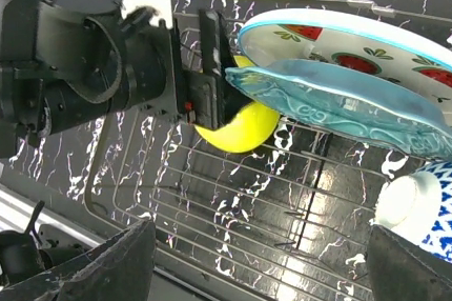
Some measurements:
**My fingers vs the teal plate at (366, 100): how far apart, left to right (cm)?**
6.1 cm to the right.

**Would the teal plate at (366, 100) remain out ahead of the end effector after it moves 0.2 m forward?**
No.

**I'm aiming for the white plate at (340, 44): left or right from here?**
Right.

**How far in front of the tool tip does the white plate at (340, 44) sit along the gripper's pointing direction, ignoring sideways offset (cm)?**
19.1 cm.

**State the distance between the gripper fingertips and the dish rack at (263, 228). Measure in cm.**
33.2 cm.

